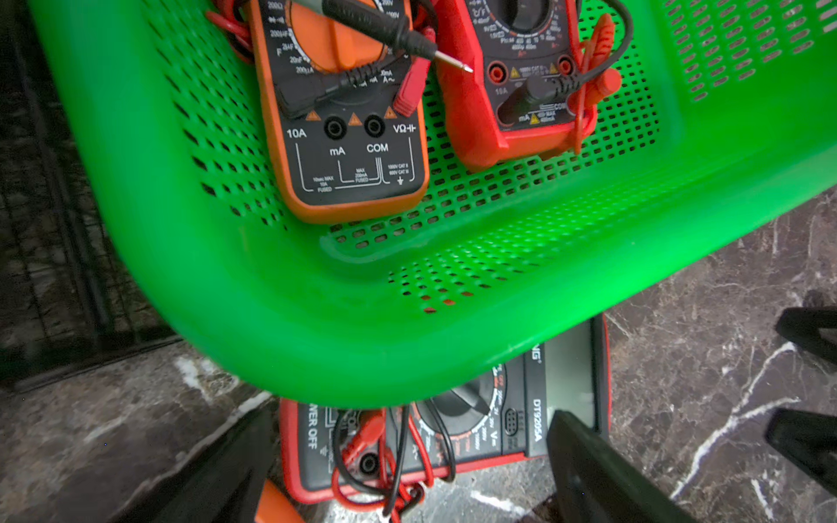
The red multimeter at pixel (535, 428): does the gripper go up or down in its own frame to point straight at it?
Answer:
Down
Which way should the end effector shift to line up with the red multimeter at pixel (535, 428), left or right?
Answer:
Right
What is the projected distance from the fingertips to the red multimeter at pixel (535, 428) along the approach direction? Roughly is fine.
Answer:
4 centimetres
